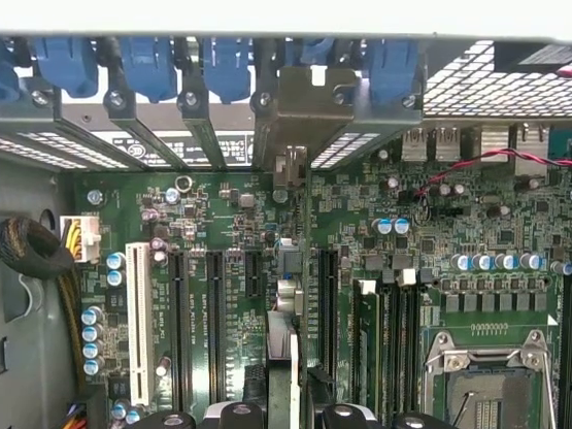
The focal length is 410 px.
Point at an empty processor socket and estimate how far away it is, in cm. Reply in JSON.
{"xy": [489, 397], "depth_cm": 23.4}
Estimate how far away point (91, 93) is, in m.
0.106
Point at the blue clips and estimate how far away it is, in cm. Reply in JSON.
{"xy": [147, 67], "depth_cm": 9.7}
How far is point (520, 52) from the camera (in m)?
0.088
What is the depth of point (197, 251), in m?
0.223
